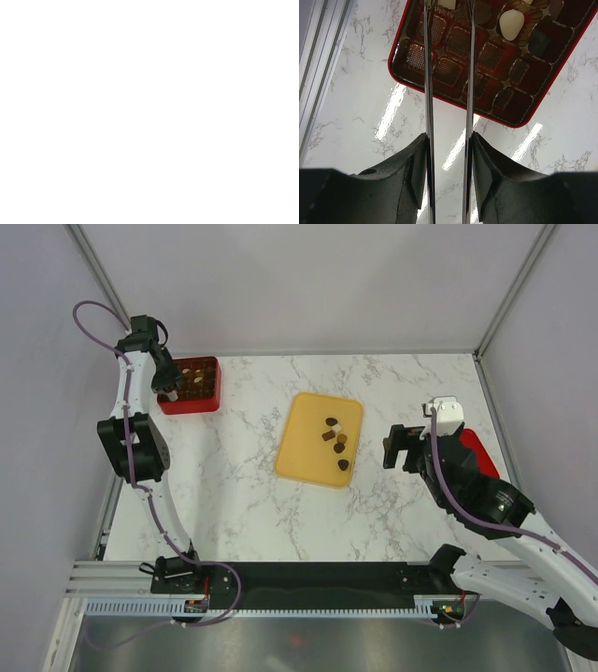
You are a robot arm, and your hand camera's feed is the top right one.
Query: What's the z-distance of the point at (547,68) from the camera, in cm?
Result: 22.1 cm.
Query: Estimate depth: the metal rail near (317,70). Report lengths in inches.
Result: 9.7 in.
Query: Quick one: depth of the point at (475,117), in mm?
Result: 287 mm.
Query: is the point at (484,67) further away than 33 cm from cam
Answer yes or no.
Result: No.
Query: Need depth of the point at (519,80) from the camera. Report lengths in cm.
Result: 26.5 cm.
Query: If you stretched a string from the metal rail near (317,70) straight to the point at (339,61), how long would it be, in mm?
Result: 33 mm.
